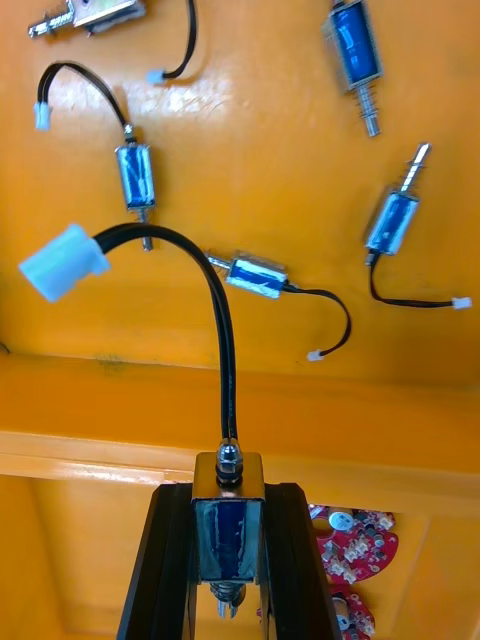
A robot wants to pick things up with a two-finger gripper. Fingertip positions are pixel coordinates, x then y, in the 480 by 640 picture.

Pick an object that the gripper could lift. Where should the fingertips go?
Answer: [[356, 196], [426, 217]]

